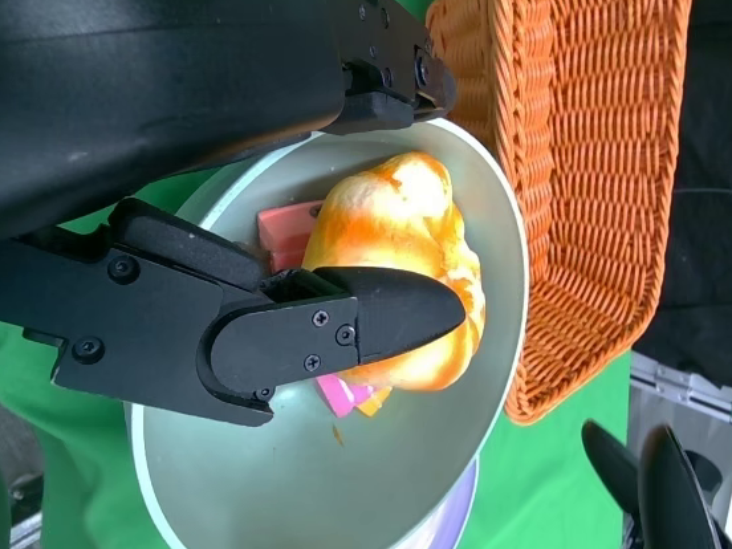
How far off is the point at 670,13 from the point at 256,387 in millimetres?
369

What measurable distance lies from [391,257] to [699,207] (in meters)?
0.833

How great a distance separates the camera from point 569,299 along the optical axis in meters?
0.426

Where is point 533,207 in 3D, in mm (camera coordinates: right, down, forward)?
(130, -52, 402)

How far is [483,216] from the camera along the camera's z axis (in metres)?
0.226

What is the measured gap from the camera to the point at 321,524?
21.9 centimetres

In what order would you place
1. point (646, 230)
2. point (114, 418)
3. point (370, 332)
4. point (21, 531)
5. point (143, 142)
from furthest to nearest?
point (21, 531) → point (646, 230) → point (114, 418) → point (370, 332) → point (143, 142)

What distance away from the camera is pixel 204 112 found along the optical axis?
2.56 inches

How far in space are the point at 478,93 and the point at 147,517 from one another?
0.276m

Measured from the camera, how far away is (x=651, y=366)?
100.4 cm

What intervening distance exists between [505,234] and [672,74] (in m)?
0.219

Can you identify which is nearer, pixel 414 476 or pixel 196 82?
pixel 196 82

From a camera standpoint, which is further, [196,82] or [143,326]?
[143,326]

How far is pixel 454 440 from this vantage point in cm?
24.6

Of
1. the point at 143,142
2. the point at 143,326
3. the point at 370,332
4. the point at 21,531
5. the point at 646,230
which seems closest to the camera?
the point at 143,142

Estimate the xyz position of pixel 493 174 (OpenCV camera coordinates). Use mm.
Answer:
(51, -40, 205)

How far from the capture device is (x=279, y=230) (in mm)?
199

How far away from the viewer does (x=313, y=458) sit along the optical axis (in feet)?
0.790

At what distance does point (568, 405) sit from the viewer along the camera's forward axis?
0.545m

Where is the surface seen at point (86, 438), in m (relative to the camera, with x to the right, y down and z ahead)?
(-0.124, 0.073, 0.228)

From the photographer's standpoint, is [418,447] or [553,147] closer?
[418,447]

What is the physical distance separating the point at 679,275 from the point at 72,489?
947 mm

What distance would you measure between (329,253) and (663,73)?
0.297 meters
